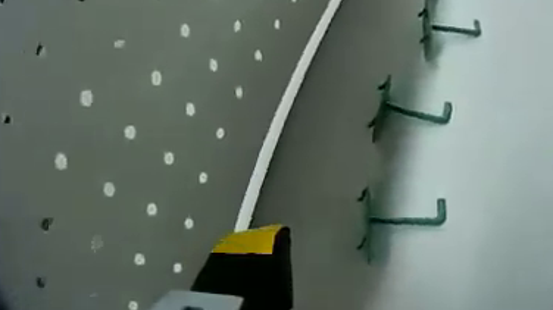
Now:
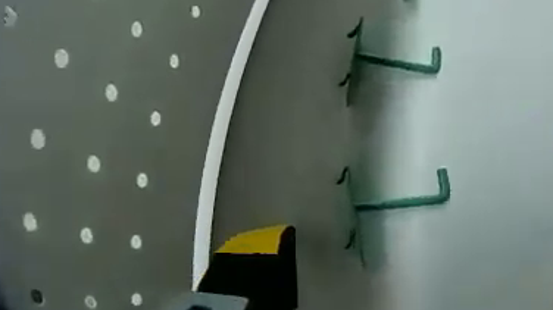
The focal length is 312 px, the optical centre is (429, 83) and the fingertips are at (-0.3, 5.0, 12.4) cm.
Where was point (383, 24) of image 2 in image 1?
[407, 82]
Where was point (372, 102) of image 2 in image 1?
[392, 143]
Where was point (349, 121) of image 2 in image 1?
[374, 153]
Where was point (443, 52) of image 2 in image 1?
[454, 105]
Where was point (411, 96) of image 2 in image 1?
[423, 140]
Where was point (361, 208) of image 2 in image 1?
[374, 220]
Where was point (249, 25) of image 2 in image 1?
[291, 86]
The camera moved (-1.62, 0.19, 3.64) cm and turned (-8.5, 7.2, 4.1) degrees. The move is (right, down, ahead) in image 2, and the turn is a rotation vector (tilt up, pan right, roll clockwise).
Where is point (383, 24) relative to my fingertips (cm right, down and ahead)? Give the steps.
In image 1: (407, 82)
Lens distortion: too large to triangulate
Depth by eye ≈ 16.5 cm
Right of the camera = (x − centre x) × depth ÷ focal length = (383 − 429) × 16.5 ÷ 312 = -2.4 cm
Down from the camera = (y − centre y) × depth ÷ focal length = (24 − 83) × 16.5 ÷ 312 = -3.1 cm
From the fingertips = (right, down, depth) − fingertips = (-2.4, -3.1, 16.5) − (-0.3, 5.0, 12.4) = (-2.1, -8.1, 4.1) cm
Between the fingers? no
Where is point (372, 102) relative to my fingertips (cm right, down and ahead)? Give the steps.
In image 1: (392, 143)
Lens distortion: small
Without the rotation = (392, 143) rotated by (8.5, -7.2, -4.1) degrees = (355, 101)
Parallax in x = 355 − 372 = -17 px
Pixels from centre = 355 − 429 = -74 px
Depth = (focal length × move right − pixels from centre × move ahead) ÷ parallax = (312 × (-1.62) − (-74) × 3.64) ÷ (-17) = (-505.44 − (-269.36)) ÷ (-17) = -236.08 ÷ (-17) = 13.9 cm
Right of the camera = (x − centre x) × depth ÷ focal length = (372 − 429) × 13.9 ÷ 312 = -2.5 cm
Down from the camera = (y − centre y) × depth ÷ focal length = (102 − 83) × 13.9 ÷ 312 = 0.8 cm
From the fingertips = (right, down, depth) − fingertips = (-2.5, 0.8, 13.9) − (-0.3, 5.0, 12.4) = (-2.2, -4.2, 1.5) cm
Between the fingers? no
